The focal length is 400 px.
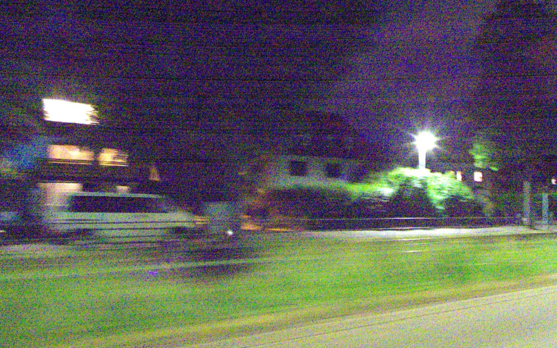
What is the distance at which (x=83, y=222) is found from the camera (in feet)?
41.3

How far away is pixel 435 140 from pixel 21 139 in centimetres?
4195

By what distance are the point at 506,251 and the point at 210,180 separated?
15896mm

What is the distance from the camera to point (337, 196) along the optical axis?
81.7 feet

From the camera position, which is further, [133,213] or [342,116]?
[342,116]

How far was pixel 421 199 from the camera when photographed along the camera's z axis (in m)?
28.3

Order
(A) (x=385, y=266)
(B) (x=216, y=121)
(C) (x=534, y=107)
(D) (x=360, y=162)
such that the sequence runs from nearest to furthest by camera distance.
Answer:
(A) (x=385, y=266), (B) (x=216, y=121), (C) (x=534, y=107), (D) (x=360, y=162)

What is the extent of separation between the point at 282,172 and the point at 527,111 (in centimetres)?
1875

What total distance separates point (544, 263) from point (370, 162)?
1116 inches

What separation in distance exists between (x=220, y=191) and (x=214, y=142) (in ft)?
8.68

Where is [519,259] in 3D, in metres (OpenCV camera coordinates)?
(4.78, 1.62, 7.54)

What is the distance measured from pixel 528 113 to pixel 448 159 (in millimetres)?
17782

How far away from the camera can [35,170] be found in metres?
27.0

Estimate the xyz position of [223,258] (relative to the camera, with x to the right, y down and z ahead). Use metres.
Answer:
(-1.41, 2.09, 10.18)

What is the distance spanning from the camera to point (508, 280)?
657cm

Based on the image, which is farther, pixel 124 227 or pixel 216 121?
pixel 216 121

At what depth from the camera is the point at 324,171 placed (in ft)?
121

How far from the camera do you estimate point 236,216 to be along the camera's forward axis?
594 inches

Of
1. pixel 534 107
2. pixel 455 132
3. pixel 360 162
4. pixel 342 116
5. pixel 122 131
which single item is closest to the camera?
pixel 122 131

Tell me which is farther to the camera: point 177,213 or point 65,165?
point 65,165

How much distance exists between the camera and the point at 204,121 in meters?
14.4

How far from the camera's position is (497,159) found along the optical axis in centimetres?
2251

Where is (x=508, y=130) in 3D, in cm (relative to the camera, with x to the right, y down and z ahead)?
(1287, -236, 2176)
